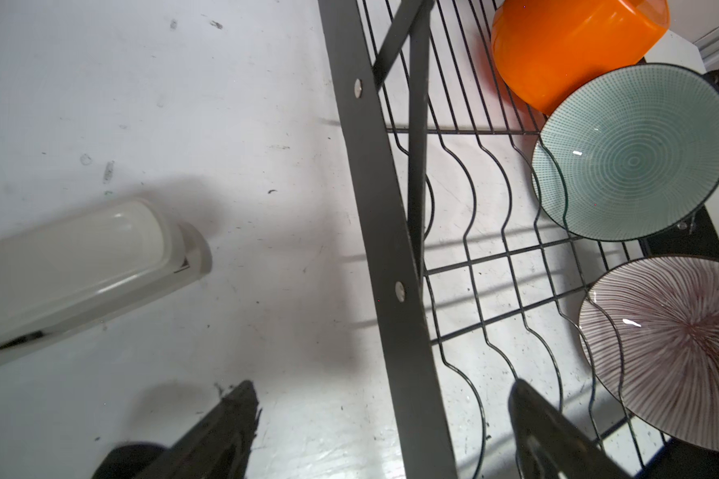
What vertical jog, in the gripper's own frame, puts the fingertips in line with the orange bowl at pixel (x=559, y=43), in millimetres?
The gripper should go 117 millimetres up.
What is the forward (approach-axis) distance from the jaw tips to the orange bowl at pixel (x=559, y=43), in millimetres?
Estimated 177 millimetres.
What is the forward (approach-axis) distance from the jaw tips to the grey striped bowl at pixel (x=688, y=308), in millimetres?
Estimated 91 millimetres.
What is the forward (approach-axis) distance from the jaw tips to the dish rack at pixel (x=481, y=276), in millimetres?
Estimated 104 millimetres.
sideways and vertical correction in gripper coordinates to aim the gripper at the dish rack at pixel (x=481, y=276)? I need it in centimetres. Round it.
You'd move 8 centimetres to the right and 3 centimetres down.
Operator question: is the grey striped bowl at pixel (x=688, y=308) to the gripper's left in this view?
no
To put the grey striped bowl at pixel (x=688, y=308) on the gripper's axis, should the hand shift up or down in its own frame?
The gripper should go down.
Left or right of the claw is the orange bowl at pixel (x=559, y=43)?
Pretty sure it's right.
